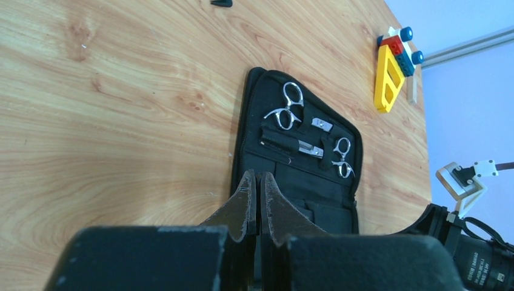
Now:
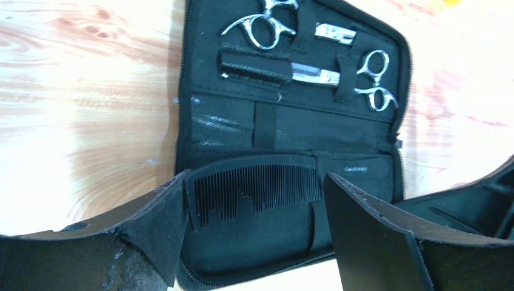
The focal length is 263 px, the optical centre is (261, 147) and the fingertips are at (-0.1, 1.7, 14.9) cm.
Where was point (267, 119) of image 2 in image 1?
[281, 174]
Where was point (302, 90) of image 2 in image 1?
[302, 158]
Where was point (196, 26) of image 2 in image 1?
[249, 111]
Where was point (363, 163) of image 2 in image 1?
[333, 214]
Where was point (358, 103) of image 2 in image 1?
[331, 171]
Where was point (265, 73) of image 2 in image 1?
[284, 145]
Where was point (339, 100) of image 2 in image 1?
[321, 167]
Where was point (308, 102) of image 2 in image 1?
[304, 166]
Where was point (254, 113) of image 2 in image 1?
[275, 169]
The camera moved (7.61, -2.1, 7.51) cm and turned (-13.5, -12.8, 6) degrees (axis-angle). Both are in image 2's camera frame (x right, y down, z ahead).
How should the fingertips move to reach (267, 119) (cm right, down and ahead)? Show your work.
Same point in image 1: (281, 174)
Lens distortion: small
Without the rotation = (281, 174) rotated by (13.5, 12.8, -6) degrees = (342, 106)
Disparity in x = 342 - 267 = 75 px
Pixels from centre = 342 - 261 = 81 px
Depth = (focal length * move right - pixels from centre * move ahead) / disparity = (263 * 7.61 - 81 * 7.51) / 75 = (2001.43 - 608.31) / 75 = 1393.12 / 75 = 18.6 cm
Right of the camera = (x - centre x) * depth / focal length = (267 - 261) * 18.6 / 263 = 0.4 cm
Down from the camera = (y - centre y) * depth / focal length = (119 - 147) * 18.6 / 263 = -2.0 cm
Offset = (right, down, depth) - fingertips = (0.4, -2.0, 18.6) - (-0.1, 1.7, 14.9) = (0.5, -3.7, 3.7) cm
If I closed now, would that point be between the fingertips? no
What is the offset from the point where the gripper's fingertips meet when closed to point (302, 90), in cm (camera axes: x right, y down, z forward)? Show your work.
Same point in image 1: (302, 158)
Lens distortion: small
Without the rotation = (302, 158) rotated by (13.5, 12.8, -6) degrees = (365, 86)
Disparity in x = 365 - 302 = 63 px
Pixels from centre = 365 - 261 = 104 px
Depth = (focal length * move right - pixels from centre * move ahead) / disparity = (263 * 7.61 - 104 * 7.51) / 63 = (2001.43 - 781.04) / 63 = 1220.39 / 63 = 19.4 cm
Right of the camera = (x - centre x) * depth / focal length = (302 - 261) * 19.4 / 263 = 3.0 cm
Down from the camera = (y - centre y) * depth / focal length = (90 - 147) * 19.4 / 263 = -4.2 cm
Offset = (right, down, depth) - fingertips = (3.0, -4.2, 19.4) - (-0.1, 1.7, 14.9) = (3.1, -5.9, 4.5) cm
If I closed now, would that point be between the fingertips? no
